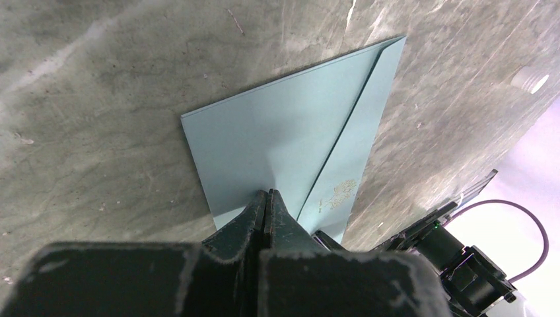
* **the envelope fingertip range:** 3.4 cm.
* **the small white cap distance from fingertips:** 28.7 cm.
